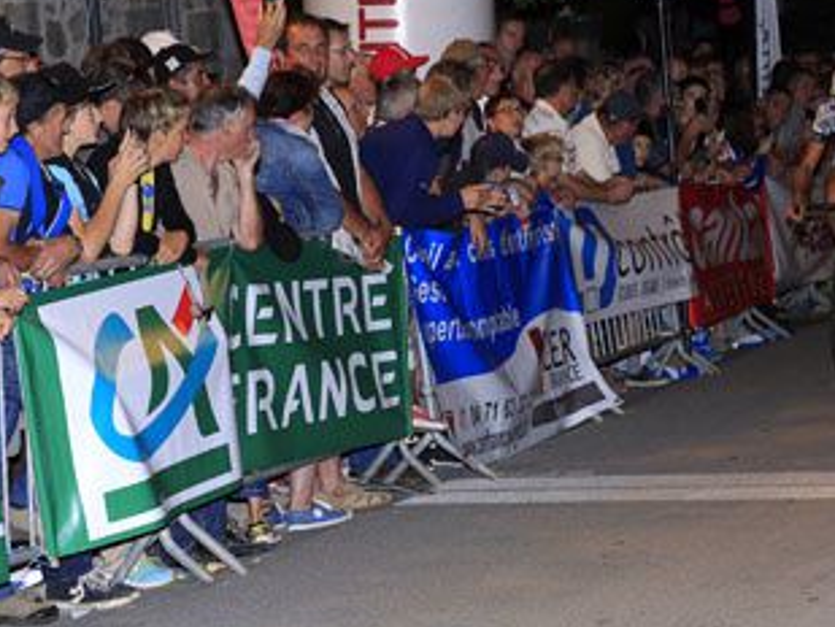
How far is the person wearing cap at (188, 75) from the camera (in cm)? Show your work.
Edge pixels: (159, 51), (214, 83)
Real size ≈ 30.8 cm
Size in the image = √((214 − 159)² + (83 − 51)²) = 64 px
Focal length ≈ 2550 px
Distance from the camera = focal length × real size / size in the image = 2550 × 30.8 / 64 = 1227.2 cm
